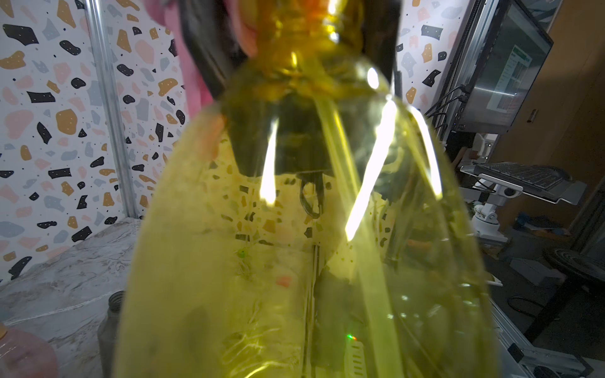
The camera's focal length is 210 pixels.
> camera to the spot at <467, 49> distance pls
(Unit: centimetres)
roughly 54.0 centimetres
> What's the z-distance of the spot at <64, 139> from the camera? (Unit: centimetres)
roughly 61.3 centimetres
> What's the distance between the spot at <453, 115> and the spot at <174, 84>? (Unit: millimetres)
roughly 835 millimetres
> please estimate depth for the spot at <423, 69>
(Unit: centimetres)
roughly 59.8 centimetres
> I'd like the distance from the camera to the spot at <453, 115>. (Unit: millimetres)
roughly 515 millimetres
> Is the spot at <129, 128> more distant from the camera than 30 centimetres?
yes
